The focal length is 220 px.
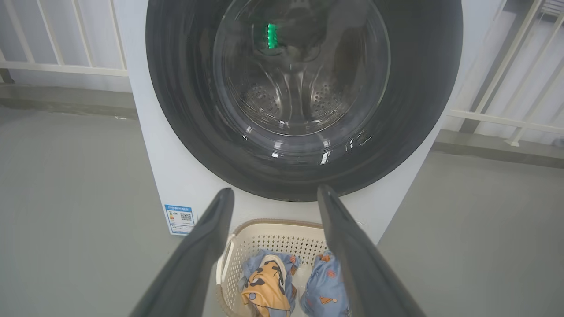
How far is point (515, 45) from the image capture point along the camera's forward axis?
1142mm

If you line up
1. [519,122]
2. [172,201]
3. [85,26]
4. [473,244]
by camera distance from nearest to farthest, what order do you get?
1. [172,201]
2. [473,244]
3. [85,26]
4. [519,122]

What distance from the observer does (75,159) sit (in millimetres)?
867

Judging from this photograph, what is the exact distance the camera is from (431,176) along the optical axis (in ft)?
3.583

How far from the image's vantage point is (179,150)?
45.3 cm

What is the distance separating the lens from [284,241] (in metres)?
0.563

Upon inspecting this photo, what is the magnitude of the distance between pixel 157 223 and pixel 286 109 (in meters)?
0.528

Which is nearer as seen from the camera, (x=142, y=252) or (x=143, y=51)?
(x=143, y=51)

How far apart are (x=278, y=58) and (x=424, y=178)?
100.1 cm

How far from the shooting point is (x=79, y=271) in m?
0.506

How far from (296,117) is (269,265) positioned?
33.3 centimetres

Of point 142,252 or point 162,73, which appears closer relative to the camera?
point 162,73

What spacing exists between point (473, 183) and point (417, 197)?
1.389 ft

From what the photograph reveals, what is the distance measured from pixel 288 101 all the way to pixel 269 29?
0.433 feet

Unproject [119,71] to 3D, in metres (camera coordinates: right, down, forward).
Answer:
(-0.952, -0.570, 1.220)

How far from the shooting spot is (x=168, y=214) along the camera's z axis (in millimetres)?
557

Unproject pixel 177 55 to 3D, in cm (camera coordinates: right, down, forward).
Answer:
(-16.7, -18.1, 33.8)

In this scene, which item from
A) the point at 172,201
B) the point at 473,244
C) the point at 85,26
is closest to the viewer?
the point at 172,201

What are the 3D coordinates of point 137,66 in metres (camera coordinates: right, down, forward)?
(-0.250, -0.178, 0.363)

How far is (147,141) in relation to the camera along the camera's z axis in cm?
44.3

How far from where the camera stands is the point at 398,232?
2.426 ft

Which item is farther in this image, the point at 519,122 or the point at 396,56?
the point at 519,122

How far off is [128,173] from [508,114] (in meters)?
2.168
